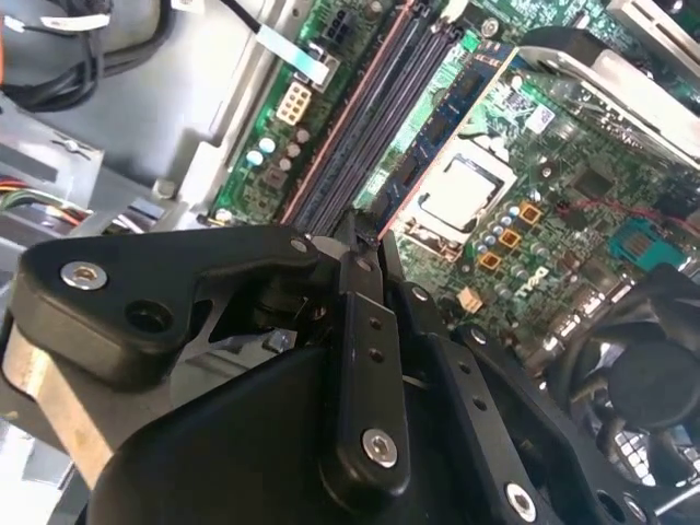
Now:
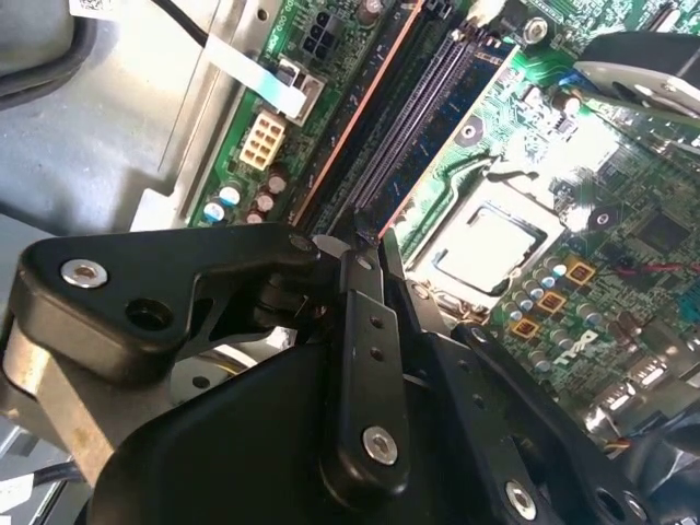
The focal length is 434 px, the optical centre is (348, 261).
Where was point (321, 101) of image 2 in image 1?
[336, 75]
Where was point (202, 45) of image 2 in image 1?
[255, 29]
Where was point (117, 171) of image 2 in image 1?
[178, 129]
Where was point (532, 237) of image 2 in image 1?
[492, 184]
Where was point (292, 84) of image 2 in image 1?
[318, 60]
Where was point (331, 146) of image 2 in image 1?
[343, 108]
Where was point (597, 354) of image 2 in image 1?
[549, 288]
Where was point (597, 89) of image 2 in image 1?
[531, 67]
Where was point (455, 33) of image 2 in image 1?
[433, 27]
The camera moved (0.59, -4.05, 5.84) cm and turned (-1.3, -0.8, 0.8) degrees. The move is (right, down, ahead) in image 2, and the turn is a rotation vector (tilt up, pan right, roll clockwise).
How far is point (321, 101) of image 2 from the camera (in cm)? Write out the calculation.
In image 1: (336, 75)
Lens distortion: small
Corrected for the turn = (336, 75) rotated by (1.3, 0.8, -0.8) degrees = (339, 63)
Disparity in y = 63 − 101 = -38 px
Pixels from centre = 63 − 261 = -198 px
Depth = (focal length × move down − pixels from centre × move ahead) / disparity = (434 × (-4.05) − (-198) × 5.84) / (-38) = (-1757.7 − (-1156.32)) / (-38) = -601.38 / (-38) = 15.8 cm
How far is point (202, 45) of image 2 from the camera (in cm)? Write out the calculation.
In image 1: (255, 29)
Lens distortion: small
Corrected for the turn = (255, 29) rotated by (1.3, 0.8, -0.8) degrees = (257, 18)
Disparity in x = 257 − 202 = 55 px
Pixels from centre = 257 − 348 = -91 px
Depth = (focal length × move right − pixels from centre × move ahead) / disparity = (434 × 0.59 − (-91) × 5.84) / 55 = (256.06 − (-531.44)) / 55 = 787.5 / 55 = 14.3 cm
